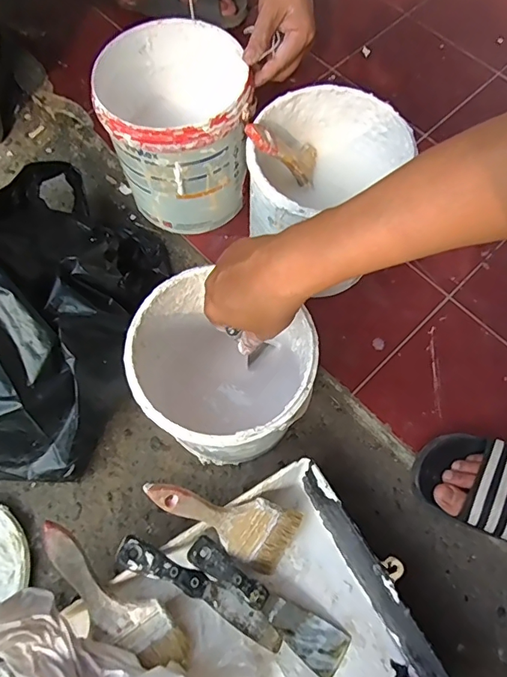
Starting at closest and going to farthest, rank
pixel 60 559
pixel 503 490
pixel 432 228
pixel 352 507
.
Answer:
pixel 432 228 < pixel 60 559 < pixel 503 490 < pixel 352 507

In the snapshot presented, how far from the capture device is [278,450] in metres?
0.603

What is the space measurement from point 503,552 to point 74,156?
854 mm

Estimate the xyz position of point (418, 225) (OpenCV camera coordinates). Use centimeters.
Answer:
(10.3, -7.0, 29.0)

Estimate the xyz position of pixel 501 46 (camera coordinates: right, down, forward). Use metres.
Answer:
(0.447, -0.525, 0.836)

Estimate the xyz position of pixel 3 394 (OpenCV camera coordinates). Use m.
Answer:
(-0.268, 0.060, 0.499)

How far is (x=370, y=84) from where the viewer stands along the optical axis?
80.2 cm

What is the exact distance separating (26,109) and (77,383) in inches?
22.55

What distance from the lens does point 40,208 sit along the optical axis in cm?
58.8

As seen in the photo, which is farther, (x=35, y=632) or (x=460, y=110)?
(x=460, y=110)

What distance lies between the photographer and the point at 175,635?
481 millimetres

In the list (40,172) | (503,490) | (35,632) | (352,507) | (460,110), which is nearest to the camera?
(35,632)

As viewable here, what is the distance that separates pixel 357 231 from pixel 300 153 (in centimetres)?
30.0

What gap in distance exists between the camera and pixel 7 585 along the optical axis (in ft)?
1.742

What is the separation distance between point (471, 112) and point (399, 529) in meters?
0.673

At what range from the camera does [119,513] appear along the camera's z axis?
570 mm

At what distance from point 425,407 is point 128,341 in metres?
0.370

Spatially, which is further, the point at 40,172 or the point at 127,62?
the point at 40,172

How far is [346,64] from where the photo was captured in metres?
0.790

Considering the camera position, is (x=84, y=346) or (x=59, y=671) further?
(x=84, y=346)

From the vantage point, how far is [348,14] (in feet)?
2.923

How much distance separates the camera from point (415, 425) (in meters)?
0.573

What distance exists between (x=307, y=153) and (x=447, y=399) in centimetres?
35.3
